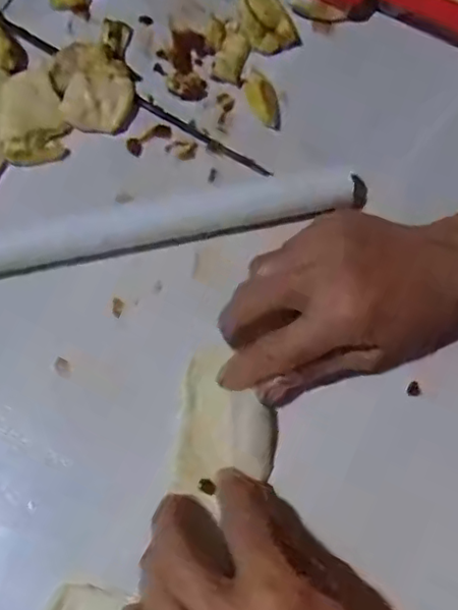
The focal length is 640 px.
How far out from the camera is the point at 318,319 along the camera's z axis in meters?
0.316

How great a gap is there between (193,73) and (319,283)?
0.191 m

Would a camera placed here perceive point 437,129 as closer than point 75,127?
No

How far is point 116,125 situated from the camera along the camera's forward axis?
16.12 inches

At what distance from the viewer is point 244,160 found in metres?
0.412

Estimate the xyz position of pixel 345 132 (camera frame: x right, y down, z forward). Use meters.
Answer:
(0.113, -0.167, 0.630)

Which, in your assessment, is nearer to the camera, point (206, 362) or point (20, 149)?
point (206, 362)

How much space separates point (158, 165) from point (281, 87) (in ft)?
0.854

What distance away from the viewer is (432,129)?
592 millimetres

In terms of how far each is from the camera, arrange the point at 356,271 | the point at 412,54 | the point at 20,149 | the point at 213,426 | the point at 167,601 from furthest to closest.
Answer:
the point at 412,54 → the point at 20,149 → the point at 213,426 → the point at 356,271 → the point at 167,601

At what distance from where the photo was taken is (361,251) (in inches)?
12.67

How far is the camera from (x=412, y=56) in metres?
0.541

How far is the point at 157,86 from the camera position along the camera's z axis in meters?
0.426

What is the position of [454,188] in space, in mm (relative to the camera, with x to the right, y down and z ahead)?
(217, -112, 627)

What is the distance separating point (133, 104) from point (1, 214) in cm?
11.3

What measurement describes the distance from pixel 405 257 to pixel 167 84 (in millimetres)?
202

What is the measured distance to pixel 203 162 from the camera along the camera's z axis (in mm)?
412

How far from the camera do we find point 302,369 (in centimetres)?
33.3

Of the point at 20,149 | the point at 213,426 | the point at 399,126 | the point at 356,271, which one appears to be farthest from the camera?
the point at 399,126

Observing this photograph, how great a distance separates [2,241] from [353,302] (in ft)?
0.677

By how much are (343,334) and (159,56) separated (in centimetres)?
23.9

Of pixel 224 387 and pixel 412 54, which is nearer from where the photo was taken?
pixel 224 387

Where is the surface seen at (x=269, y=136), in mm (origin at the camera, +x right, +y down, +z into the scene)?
(26, -108, 415)
